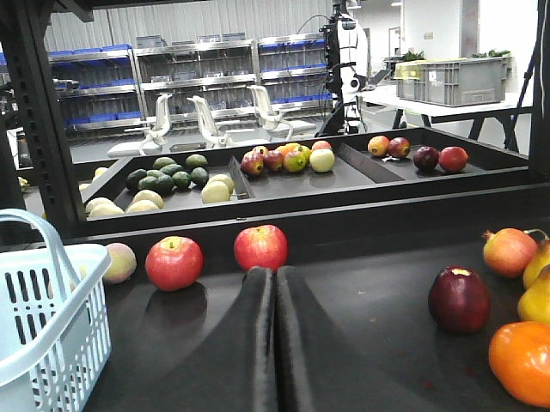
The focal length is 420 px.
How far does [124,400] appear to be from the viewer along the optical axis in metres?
0.510

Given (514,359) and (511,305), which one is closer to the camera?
(514,359)

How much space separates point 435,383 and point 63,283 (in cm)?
42.1

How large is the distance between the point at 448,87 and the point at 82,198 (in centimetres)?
186.5

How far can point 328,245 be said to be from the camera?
0.882 meters

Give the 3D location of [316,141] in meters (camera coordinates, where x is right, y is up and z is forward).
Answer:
(0.172, 0.205, 1.657)

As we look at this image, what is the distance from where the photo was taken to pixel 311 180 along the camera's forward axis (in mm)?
1359

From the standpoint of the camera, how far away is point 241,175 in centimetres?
131.1

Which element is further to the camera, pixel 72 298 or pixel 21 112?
pixel 21 112

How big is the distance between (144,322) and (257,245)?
0.218 m

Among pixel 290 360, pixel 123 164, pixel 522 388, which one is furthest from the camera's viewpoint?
pixel 123 164

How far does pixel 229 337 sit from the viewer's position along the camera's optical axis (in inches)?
3.17

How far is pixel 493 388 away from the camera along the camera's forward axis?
0.473 meters

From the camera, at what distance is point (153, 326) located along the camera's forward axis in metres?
0.660

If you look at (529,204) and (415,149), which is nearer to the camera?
(529,204)

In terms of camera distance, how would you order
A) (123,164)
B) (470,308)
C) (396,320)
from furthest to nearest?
(123,164) > (396,320) > (470,308)

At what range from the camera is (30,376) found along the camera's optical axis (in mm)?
378

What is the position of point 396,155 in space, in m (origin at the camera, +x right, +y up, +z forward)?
(0.440, 0.134, 1.509)

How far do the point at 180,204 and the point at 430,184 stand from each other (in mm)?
680

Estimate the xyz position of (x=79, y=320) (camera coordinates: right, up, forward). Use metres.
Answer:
(-0.218, -0.144, 0.485)

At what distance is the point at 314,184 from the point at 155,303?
2.291 ft

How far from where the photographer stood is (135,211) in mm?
1009

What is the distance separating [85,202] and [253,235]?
23.03 inches
